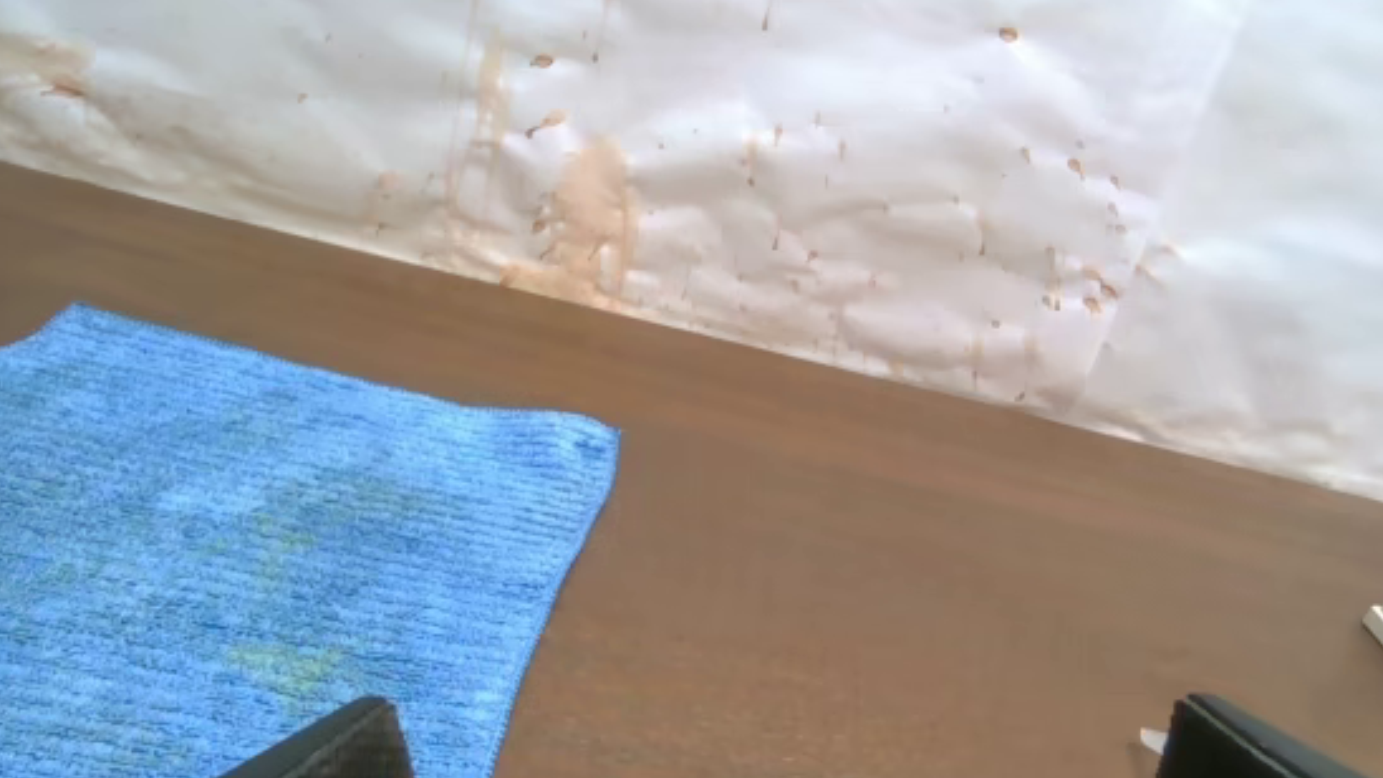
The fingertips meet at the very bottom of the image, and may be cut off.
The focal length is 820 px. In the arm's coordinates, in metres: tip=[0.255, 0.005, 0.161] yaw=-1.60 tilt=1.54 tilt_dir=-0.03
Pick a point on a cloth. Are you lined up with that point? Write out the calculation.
Cloth: at (281, 539)
Going straight down, the gripper lands: below the picture
Gap right in the picture: about -0.177 m
Gap up in the picture: about 0.196 m
Picture right, in the arm's axes = (cos(yaw), sin(yaw)) = (cos(-1.60), sin(-1.60)) = (-0.029, -1.000)
Picture up, in the arm's axes = (-sin(yaw), cos(yaw)) = (1.000, -0.029)
Move = gap right * picture right + gap up * picture up = -0.177 * (-0.029, -1.000) + 0.196 * (1.000, -0.029) = (0.201, 0.171) m
New position = tip + move = (0.255, 0.005) + (0.201, 0.171) = (0.456, 0.176) m
Distance to move = sqrt(0.201^2 + 0.171^2) = 0.264 m
Lined up (within 0.02 m)? 0.264 >= 0.02, so no
